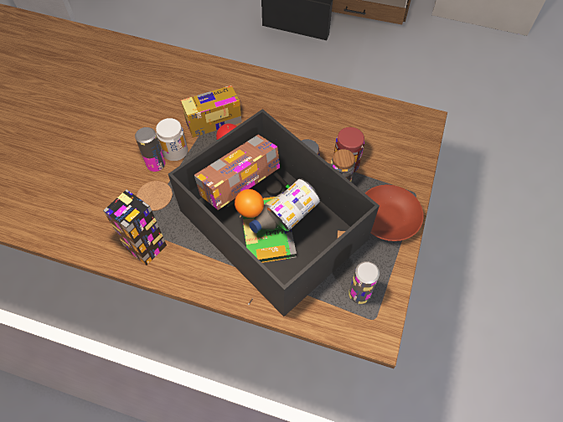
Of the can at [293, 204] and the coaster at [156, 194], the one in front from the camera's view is the can.
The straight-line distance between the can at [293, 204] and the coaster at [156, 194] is 0.4 metres.
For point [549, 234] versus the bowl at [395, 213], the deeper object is point [549, 234].
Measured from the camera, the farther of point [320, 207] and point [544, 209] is point [544, 209].
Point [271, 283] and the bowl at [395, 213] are 0.4 metres apart.
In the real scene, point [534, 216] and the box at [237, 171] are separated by 1.7 metres, point to point.
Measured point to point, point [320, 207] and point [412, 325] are 0.9 metres apart.
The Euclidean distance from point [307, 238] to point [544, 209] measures 1.5 metres.
